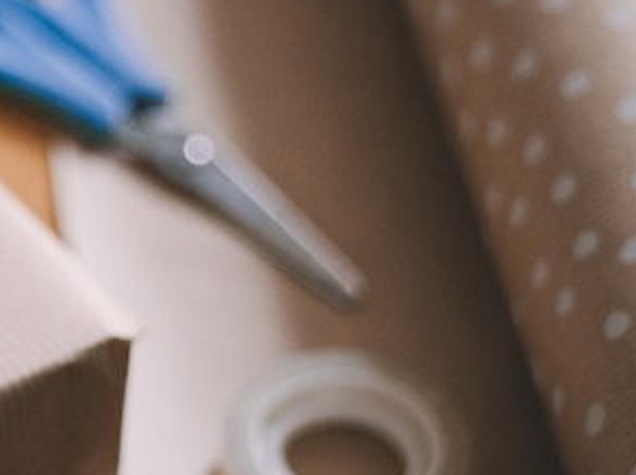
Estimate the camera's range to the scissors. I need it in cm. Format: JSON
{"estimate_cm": 50.3}

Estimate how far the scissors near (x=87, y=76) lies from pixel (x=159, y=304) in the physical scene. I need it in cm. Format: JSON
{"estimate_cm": 5.8}

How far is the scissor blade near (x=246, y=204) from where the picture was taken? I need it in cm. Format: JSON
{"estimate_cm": 48.3}

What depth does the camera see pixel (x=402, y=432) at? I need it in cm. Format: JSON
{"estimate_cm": 44.2}

